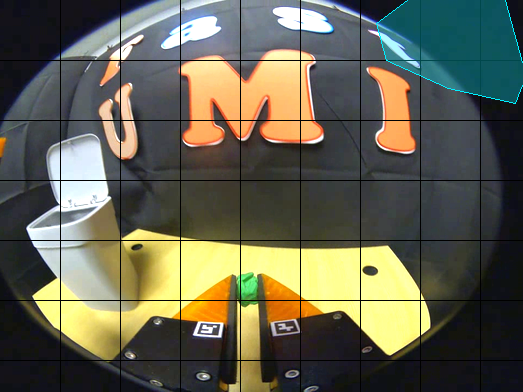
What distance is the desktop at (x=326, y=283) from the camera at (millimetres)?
385
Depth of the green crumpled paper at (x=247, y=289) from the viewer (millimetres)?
117
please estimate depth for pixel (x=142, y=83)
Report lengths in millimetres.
360
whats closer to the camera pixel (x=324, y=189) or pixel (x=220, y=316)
pixel (x=220, y=316)
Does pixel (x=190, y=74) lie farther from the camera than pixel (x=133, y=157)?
No
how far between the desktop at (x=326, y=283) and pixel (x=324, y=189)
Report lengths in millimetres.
284
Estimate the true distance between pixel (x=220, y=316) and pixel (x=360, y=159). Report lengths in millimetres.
480
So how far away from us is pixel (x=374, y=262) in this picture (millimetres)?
440
